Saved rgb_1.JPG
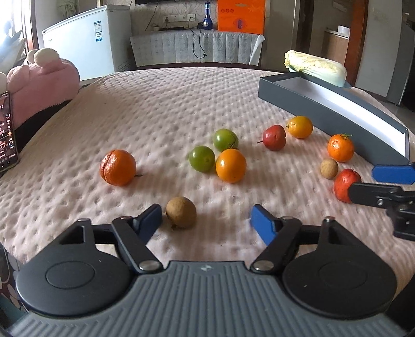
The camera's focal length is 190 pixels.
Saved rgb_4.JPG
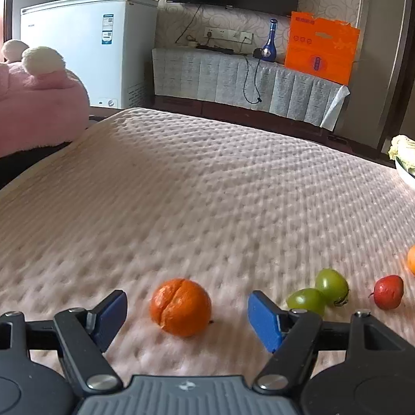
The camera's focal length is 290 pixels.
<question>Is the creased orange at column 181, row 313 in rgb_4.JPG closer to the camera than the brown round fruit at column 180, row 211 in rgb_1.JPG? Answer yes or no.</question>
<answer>no</answer>
